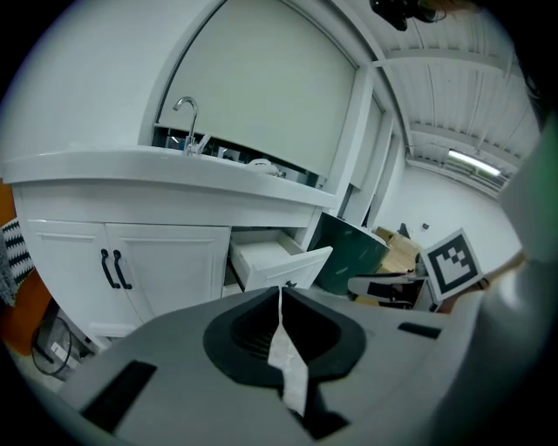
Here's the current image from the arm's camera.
range to the drawer at (279, 264) - 275 millimeters
the spot at pixel (333, 246) camera distance - 892 millimeters
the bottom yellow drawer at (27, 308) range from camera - not found
